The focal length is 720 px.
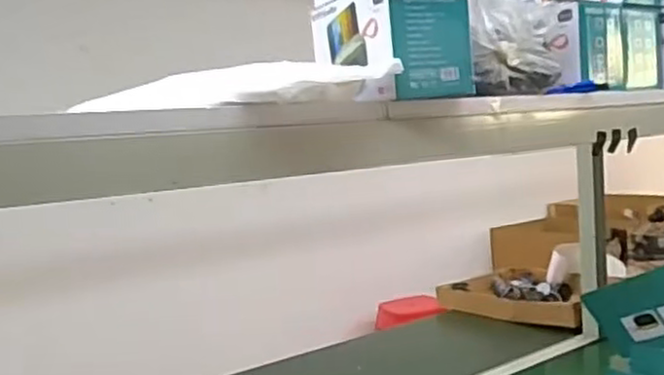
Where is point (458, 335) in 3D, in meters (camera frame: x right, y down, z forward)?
(0.339, 0.391, 1.870)

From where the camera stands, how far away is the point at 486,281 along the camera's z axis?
6.658ft

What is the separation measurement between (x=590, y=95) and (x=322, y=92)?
1.148 feet

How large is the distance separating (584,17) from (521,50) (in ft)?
0.444

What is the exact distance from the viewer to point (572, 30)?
0.824 metres

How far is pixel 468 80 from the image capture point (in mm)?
654

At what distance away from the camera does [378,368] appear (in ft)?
5.805

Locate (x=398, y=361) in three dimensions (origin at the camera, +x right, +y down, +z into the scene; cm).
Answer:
(17.2, 44.1, 179.9)

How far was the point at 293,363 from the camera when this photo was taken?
5.480 ft

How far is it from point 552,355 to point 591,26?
0.729 metres

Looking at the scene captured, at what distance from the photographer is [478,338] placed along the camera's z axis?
73.81 inches

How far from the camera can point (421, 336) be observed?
6.044 ft

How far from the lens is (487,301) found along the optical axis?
1.868 m

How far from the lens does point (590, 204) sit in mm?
1530

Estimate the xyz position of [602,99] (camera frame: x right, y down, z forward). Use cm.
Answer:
(30.8, -9.9, 79.7)
